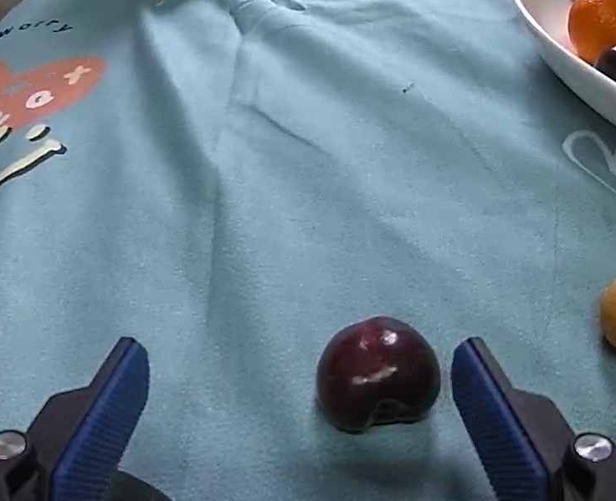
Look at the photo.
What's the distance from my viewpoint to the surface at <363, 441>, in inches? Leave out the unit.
5.1
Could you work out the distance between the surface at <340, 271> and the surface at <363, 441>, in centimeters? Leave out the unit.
5.7
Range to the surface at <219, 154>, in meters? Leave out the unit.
0.206
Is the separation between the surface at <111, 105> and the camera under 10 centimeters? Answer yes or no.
No
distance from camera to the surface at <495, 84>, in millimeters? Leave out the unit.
222
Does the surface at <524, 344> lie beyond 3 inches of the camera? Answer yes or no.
Yes
